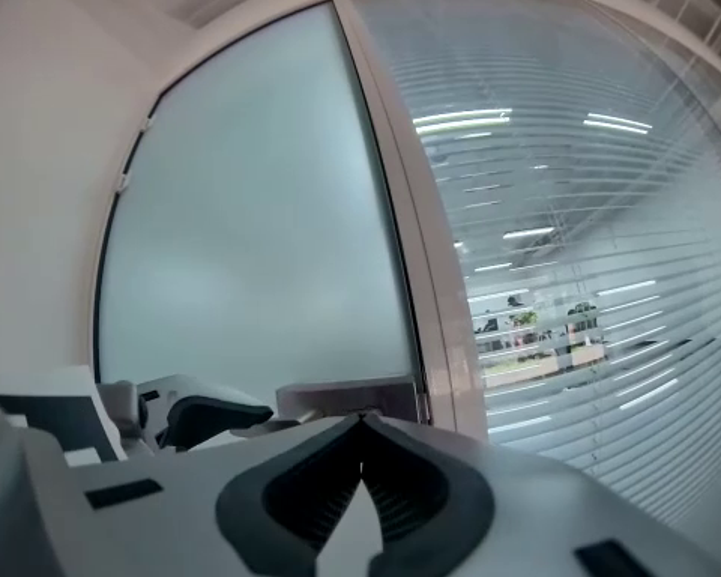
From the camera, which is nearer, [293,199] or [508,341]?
[508,341]

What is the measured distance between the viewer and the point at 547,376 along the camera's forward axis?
0.636 feet

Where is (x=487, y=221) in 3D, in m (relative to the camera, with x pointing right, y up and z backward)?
(0.149, 0.080, -0.242)

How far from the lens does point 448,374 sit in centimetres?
20.9

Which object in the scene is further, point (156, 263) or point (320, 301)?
point (156, 263)

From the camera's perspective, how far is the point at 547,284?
0.696 ft

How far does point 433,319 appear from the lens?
0.740 feet

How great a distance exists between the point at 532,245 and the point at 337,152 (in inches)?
12.01

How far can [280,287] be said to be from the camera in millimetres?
302

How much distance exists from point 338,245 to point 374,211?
0.218 ft

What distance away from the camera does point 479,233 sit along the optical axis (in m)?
0.242

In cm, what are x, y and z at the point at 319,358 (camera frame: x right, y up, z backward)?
(-5.1, -8.6, -26.8)

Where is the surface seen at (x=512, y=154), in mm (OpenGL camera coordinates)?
(203, 184, -248)

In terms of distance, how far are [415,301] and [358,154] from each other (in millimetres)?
242

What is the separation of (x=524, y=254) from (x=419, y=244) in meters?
0.124

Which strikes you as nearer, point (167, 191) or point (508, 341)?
point (508, 341)

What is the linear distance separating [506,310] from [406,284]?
0.383ft

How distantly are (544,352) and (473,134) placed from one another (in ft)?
0.969

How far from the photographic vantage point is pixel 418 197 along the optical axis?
257 millimetres

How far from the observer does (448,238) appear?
23.6 centimetres

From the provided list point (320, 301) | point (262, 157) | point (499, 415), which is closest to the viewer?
point (499, 415)

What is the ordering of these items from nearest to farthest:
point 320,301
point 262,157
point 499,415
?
1. point 499,415
2. point 320,301
3. point 262,157

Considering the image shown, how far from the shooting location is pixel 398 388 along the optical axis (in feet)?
0.726
